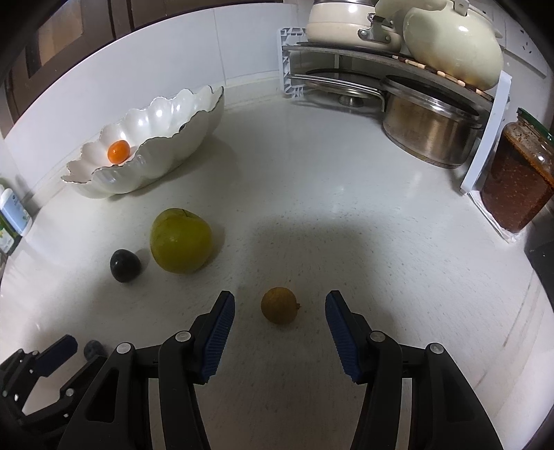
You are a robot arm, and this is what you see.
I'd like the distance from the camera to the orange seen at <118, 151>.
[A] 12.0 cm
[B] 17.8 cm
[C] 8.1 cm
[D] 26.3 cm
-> D
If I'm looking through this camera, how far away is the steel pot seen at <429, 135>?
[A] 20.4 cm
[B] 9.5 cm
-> A
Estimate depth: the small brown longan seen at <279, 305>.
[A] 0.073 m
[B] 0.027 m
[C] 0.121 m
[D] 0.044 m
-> C
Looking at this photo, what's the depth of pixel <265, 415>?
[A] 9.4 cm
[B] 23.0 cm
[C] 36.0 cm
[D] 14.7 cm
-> A
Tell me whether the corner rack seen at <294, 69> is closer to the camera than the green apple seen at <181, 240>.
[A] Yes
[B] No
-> B
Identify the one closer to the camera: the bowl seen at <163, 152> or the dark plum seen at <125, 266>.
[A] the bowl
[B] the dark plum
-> B
